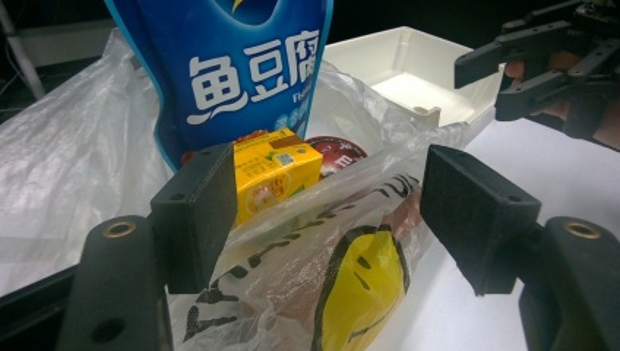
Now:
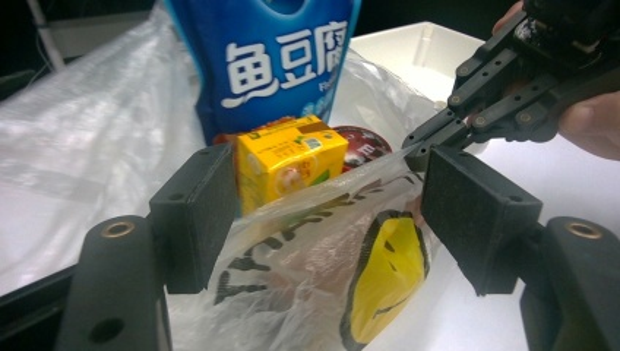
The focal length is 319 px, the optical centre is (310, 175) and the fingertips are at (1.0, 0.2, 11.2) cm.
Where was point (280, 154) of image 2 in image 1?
[249, 172]
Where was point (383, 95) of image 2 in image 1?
[361, 106]
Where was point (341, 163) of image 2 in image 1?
[316, 177]
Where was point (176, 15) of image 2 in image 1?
[129, 35]
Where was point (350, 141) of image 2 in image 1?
[326, 153]
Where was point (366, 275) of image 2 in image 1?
[334, 297]
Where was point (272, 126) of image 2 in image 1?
[243, 141]
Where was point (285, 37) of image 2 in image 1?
[254, 48]
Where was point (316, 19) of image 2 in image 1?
[286, 29]
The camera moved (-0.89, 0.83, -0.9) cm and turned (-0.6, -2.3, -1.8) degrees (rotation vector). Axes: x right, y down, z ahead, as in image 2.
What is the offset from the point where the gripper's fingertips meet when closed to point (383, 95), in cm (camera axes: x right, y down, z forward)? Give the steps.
Match in image 1: (361, 106)
Lens distortion: small
Corrected for the turn = (361, 106) rotated by (0.6, 2.3, 1.8) degrees = (377, 104)
Parallax in y = 104 - 95 = 9 px, too small to triangulate
Estimated depth: about 28.9 cm
Right of the camera = (x - centre x) * depth / focal length = (383 - 310) * 28.9 / 319 = 6.6 cm
Down from the camera = (y - centre y) * depth / focal length = (95 - 175) * 28.9 / 319 = -7.2 cm
Offset = (right, down, depth) - fingertips = (6.6, -7.2, 28.9) - (1.0, 0.2, 11.2) = (5.6, -7.4, 17.7) cm
If I closed now, would that point be between the fingertips? no
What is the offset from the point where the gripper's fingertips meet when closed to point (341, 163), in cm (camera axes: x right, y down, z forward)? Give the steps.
Match in image 1: (316, 177)
Lens distortion: small
Corrected for the turn = (316, 177) rotated by (0.6, 2.3, 1.8) degrees = (329, 174)
Parallax in x = 329 - 341 = -12 px
Pixels from centre = 329 - 310 = 19 px
Depth = (focal length * move right - pixels from centre * move ahead) / parallax = (319 * (-0.89) - 19 * (-0.9)) / (-12) = (-283.91 - (-17.1)) / (-12) = -266.81 / (-12) = 22.2 cm
Right of the camera = (x - centre x) * depth / focal length = (341 - 310) * 22.2 / 319 = 2.2 cm
Down from the camera = (y - centre y) * depth / focal length = (163 - 175) * 22.2 / 319 = -0.8 cm
Offset = (right, down, depth) - fingertips = (2.2, -0.8, 22.2) - (1.0, 0.2, 11.2) = (1.2, -1.0, 11.0) cm
If I closed now, would that point be between the fingertips? no
